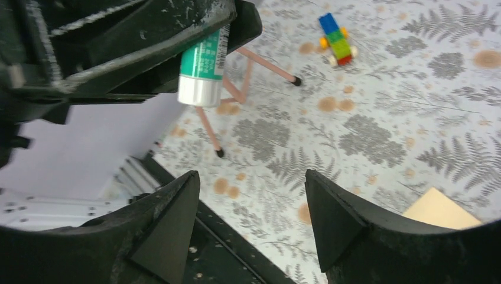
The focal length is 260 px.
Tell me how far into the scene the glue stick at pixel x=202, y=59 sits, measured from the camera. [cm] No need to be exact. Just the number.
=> 11
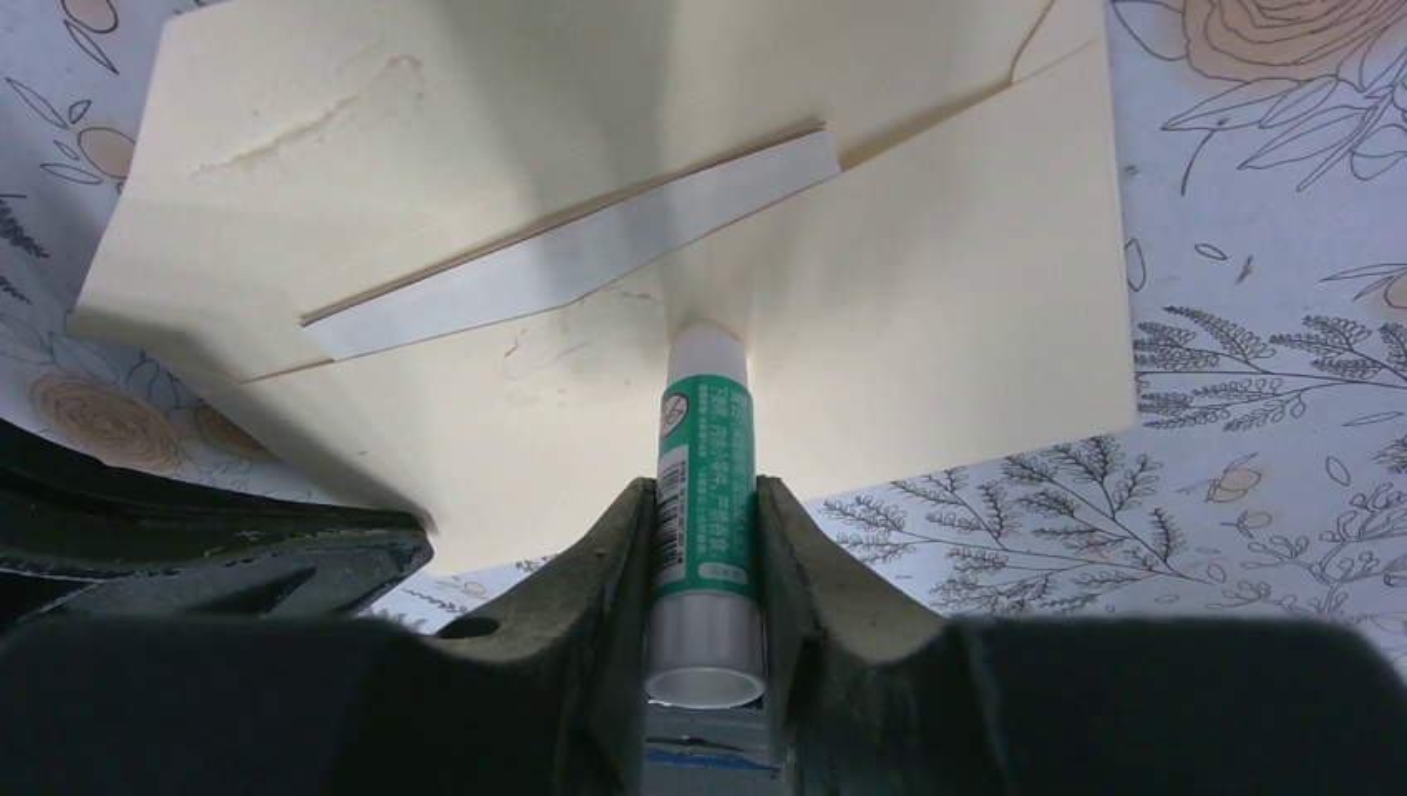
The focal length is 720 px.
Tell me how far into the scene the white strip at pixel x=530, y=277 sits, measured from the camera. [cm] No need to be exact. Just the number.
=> 16
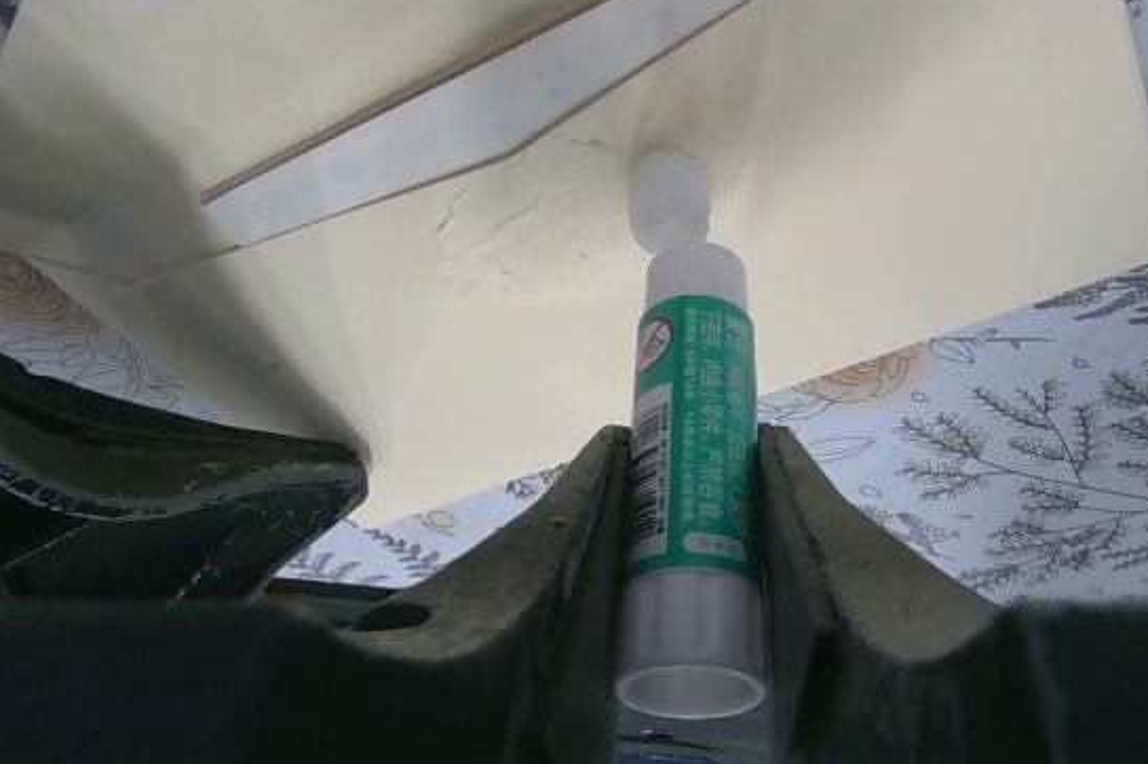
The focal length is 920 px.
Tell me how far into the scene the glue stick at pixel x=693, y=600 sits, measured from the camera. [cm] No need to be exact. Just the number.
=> 11
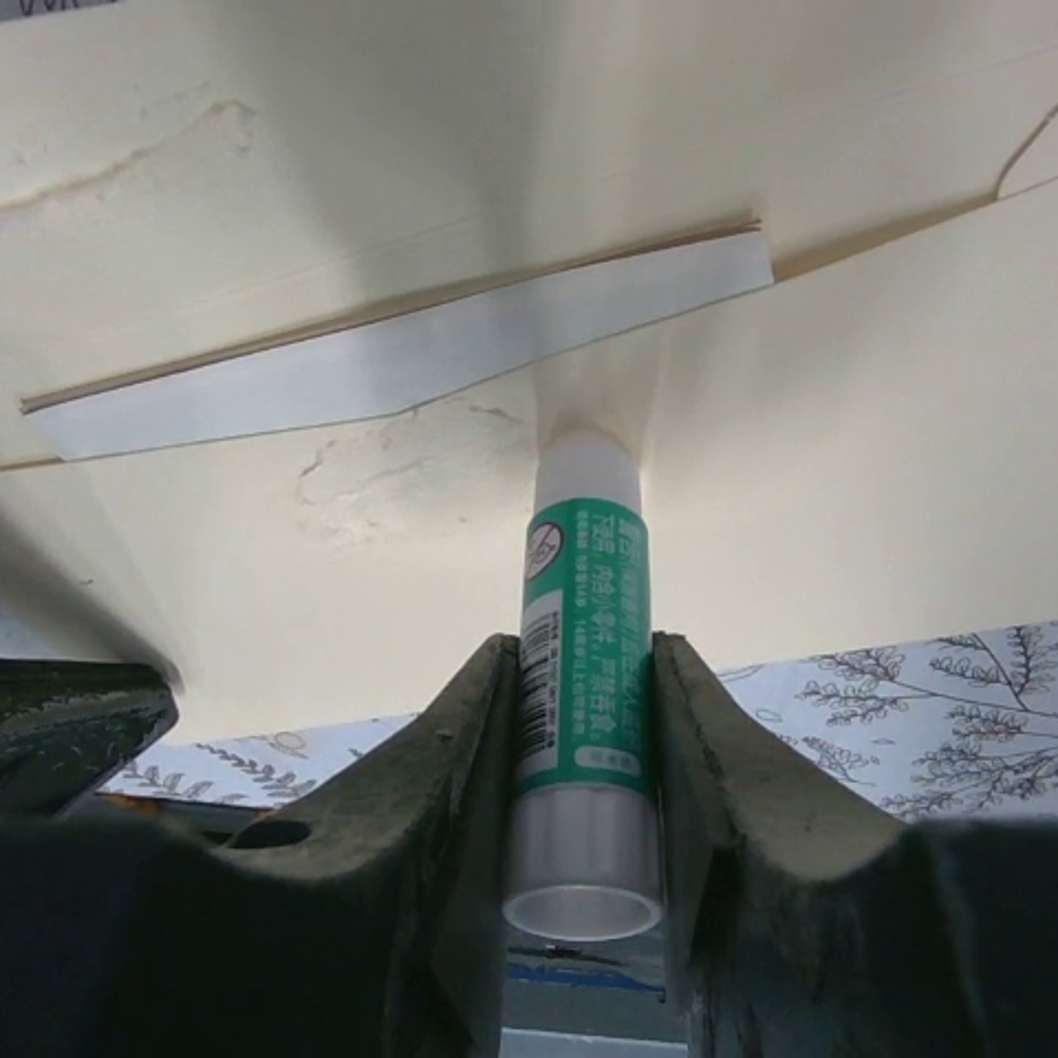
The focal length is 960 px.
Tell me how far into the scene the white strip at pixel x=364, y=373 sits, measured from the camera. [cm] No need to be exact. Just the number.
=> 16
